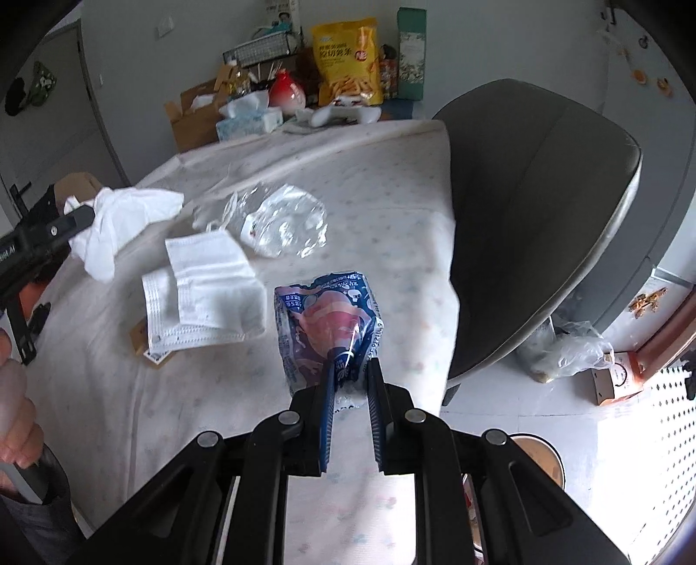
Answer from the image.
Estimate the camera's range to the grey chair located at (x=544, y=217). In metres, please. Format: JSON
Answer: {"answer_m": 0.287}
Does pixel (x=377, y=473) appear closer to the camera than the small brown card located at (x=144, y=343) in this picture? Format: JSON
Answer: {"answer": true}
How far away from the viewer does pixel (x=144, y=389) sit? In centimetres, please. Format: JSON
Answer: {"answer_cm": 15.8}
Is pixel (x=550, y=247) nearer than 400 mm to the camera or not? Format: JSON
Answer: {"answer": true}
